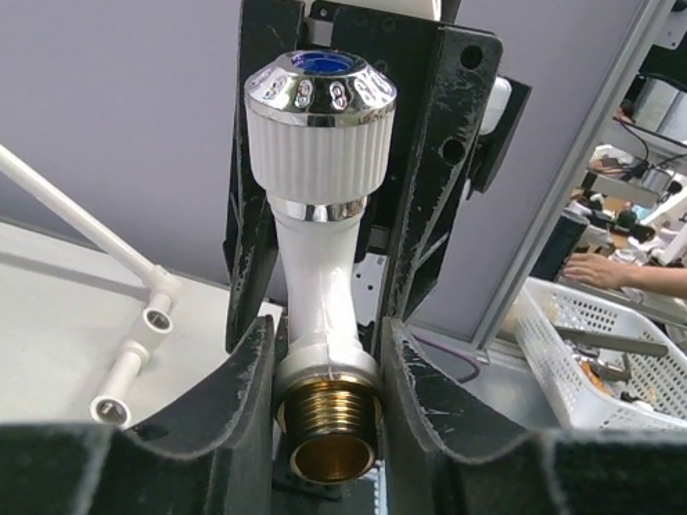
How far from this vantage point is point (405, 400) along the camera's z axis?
9.1cm

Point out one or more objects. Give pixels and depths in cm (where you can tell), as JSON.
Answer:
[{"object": "white basket", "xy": [601, 359], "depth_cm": 94.4}, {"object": "brass thread", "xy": [331, 432]}, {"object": "knob", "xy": [317, 111], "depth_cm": 12.4}]

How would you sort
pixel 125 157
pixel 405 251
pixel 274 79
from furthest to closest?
1. pixel 125 157
2. pixel 405 251
3. pixel 274 79

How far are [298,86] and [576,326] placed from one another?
3.244 feet

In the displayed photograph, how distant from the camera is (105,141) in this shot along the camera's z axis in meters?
0.805

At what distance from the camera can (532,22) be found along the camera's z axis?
0.702 metres

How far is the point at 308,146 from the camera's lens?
12.6cm

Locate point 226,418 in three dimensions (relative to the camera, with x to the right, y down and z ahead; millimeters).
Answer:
(-18, 24, 81)

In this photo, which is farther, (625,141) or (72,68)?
(625,141)

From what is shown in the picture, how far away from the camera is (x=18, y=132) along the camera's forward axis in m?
0.806

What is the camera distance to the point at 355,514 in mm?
514

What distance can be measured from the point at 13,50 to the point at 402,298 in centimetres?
80.9

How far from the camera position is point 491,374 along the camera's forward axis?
83.0 centimetres

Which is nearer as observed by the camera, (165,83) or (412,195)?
(412,195)

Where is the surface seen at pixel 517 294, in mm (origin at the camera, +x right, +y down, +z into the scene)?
(276, 58, 856)

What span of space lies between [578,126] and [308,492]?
1.956 feet

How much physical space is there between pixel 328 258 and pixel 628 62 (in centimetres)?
72.2

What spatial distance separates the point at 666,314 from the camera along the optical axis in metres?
1.313
